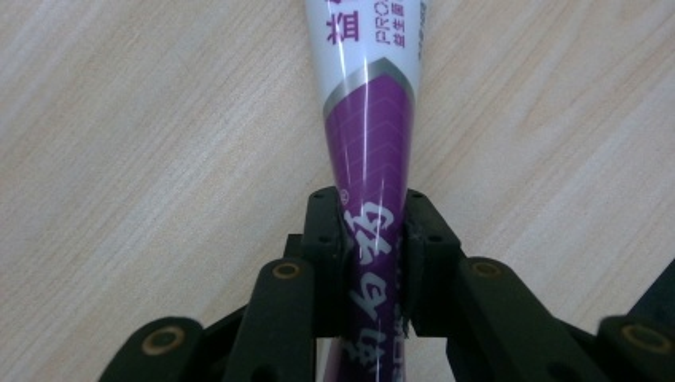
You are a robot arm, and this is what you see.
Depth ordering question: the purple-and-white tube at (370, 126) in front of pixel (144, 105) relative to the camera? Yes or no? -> Yes.
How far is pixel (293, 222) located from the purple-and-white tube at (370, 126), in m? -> 0.043 m.
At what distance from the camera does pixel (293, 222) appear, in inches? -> 4.4 in.
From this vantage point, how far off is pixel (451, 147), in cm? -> 11.2 cm.
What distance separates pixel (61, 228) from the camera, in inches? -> 4.3 in.
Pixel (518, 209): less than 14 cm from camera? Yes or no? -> Yes.
